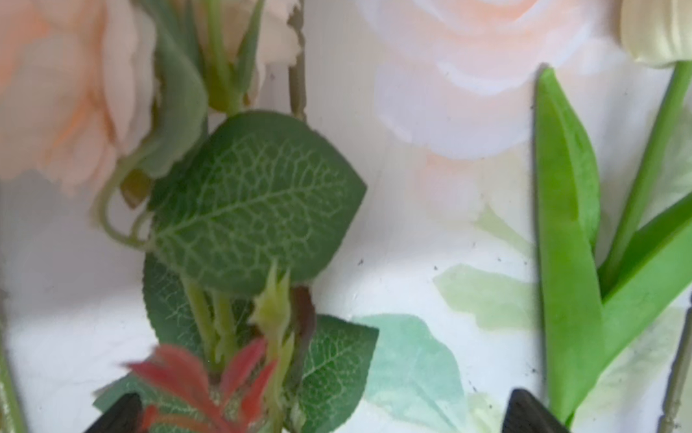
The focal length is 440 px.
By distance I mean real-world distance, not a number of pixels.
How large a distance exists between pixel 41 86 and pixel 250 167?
1.33 inches

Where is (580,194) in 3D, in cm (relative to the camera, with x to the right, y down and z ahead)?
(7.1, -0.7, 13.5)

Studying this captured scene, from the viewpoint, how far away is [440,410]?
0.512 feet

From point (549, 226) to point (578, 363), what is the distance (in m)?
0.042

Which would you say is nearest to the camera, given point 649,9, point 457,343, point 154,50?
point 154,50

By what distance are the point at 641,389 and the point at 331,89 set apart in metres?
0.152

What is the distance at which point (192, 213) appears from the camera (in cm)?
7.1

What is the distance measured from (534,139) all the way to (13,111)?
0.450 feet

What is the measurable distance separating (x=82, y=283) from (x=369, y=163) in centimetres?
9.0

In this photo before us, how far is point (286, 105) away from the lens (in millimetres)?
126

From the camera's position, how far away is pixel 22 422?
0.128 metres

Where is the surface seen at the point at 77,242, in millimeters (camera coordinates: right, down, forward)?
(-77, 7, 123)

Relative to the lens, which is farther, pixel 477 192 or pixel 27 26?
pixel 477 192

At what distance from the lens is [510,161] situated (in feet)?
0.468

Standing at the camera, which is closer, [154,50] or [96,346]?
[154,50]

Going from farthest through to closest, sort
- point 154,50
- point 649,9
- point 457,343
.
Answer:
1. point 457,343
2. point 649,9
3. point 154,50

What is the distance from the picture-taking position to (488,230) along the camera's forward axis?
5.75 inches

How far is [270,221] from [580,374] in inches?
4.84

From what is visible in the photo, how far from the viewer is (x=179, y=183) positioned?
7.2cm

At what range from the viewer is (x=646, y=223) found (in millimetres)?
143

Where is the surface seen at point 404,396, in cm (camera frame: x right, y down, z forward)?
(1.9, 5.5, 15.2)

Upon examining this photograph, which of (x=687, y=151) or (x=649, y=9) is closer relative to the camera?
(x=649, y=9)

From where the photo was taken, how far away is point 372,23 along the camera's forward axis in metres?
0.126
